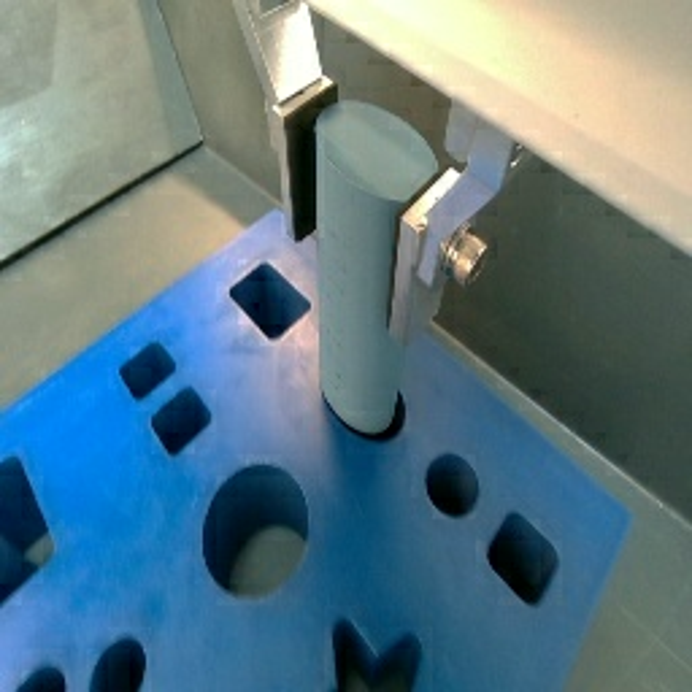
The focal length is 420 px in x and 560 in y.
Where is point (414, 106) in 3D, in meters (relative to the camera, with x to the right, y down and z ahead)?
(0.047, -0.110, 0.257)

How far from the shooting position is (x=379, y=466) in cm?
18.3

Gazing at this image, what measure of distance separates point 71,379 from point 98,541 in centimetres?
7.2

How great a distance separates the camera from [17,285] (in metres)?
0.321

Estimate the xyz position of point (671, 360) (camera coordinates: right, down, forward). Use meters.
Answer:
(0.163, 0.006, 0.204)

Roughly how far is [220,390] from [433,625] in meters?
0.122

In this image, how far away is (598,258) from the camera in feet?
0.702

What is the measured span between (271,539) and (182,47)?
358 millimetres

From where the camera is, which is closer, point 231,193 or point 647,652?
point 647,652

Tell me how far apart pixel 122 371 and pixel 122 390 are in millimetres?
11

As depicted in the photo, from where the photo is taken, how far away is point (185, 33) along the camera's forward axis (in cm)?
38.8

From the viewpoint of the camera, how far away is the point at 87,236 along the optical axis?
0.349 meters

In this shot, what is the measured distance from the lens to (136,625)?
0.152 meters

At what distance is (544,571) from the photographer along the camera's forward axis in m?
0.171

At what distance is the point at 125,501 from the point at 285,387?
78mm

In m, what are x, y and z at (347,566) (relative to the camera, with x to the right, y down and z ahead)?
(0.003, 0.064, 0.162)

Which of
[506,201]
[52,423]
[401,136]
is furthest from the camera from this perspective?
[506,201]

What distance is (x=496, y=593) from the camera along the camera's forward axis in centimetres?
15.6

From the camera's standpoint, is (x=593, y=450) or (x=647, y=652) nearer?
(x=647, y=652)

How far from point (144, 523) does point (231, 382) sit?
0.060 m

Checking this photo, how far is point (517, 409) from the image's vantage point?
255 millimetres

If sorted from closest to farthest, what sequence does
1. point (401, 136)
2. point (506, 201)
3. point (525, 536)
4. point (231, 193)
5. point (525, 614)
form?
1. point (401, 136)
2. point (525, 614)
3. point (525, 536)
4. point (506, 201)
5. point (231, 193)

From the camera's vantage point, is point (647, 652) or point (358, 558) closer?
point (358, 558)
